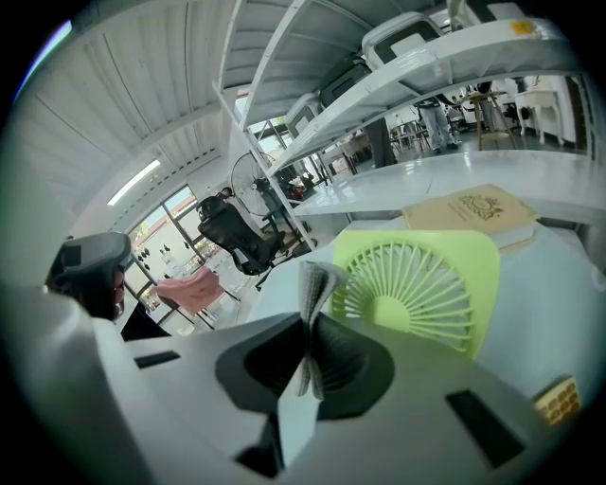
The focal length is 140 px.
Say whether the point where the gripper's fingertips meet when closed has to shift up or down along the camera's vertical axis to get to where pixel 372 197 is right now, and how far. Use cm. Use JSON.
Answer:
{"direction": "up", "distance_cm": 23.4}

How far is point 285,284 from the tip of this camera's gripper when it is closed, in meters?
0.249

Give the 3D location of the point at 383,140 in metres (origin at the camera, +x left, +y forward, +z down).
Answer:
(-1.049, 1.618, -1.403)

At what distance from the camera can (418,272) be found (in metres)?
0.096

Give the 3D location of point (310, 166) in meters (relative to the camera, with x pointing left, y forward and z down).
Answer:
(-0.067, 4.628, -2.594)

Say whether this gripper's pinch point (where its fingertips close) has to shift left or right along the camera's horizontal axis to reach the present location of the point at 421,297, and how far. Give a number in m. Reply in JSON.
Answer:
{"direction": "right", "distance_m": 0.093}

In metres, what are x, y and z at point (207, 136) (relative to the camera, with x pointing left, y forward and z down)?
(2.301, 2.424, -2.379)

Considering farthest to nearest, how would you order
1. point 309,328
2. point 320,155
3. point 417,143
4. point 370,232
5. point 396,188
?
point 417,143 → point 320,155 → point 396,188 → point 370,232 → point 309,328

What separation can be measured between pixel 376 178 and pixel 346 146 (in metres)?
1.534

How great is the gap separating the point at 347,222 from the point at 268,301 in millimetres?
1438

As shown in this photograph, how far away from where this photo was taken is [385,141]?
5.373 feet

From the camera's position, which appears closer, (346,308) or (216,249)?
(346,308)

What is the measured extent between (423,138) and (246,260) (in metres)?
4.369

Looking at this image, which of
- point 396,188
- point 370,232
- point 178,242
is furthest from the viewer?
point 178,242

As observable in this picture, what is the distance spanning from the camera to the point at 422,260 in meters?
0.076

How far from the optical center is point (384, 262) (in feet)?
0.370

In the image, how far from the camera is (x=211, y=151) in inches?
120.38

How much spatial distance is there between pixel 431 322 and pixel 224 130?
377.0 cm

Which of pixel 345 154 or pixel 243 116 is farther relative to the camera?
pixel 345 154

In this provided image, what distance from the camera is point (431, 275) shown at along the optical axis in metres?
0.079

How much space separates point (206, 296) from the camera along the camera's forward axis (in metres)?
1.450

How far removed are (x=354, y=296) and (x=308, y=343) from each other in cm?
6.2

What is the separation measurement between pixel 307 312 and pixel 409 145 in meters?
4.711

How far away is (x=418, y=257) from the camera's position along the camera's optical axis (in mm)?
82

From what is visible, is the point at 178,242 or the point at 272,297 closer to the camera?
the point at 272,297

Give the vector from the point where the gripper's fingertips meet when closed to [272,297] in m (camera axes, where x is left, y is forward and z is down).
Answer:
(0.080, 0.217, 0.086)

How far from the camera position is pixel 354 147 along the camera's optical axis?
6.512ft
